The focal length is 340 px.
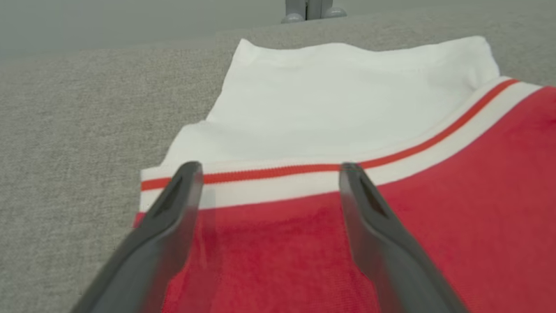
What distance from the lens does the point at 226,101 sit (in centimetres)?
16.7

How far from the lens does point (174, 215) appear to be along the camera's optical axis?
0.080 meters

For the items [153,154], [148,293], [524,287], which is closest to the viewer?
[148,293]

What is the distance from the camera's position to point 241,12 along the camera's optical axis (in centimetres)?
50.1

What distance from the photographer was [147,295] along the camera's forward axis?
68 millimetres

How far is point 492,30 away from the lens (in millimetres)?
218

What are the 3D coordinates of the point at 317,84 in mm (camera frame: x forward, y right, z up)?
(176, 21, 37)

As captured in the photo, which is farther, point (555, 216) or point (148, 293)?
point (555, 216)

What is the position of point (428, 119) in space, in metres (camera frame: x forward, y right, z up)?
(0.150, 0.066, 0.016)

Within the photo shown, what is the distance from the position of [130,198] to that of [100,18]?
439 mm

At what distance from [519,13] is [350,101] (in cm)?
17.7

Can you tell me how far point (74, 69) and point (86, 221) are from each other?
132 millimetres

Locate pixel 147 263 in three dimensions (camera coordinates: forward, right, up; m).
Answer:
(0.070, -0.027, -0.023)

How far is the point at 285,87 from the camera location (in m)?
0.175

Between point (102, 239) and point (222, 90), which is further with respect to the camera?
point (222, 90)

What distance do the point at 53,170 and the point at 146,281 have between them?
4.03 inches

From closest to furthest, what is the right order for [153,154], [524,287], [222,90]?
1. [524,287]
2. [153,154]
3. [222,90]

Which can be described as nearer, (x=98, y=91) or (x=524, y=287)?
(x=524, y=287)

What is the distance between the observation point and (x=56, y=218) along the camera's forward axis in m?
0.123

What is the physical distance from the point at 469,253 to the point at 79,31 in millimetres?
540

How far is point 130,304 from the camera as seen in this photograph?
0.063 meters

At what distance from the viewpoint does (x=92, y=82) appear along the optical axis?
19.1 centimetres

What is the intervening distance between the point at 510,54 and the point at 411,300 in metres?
0.186
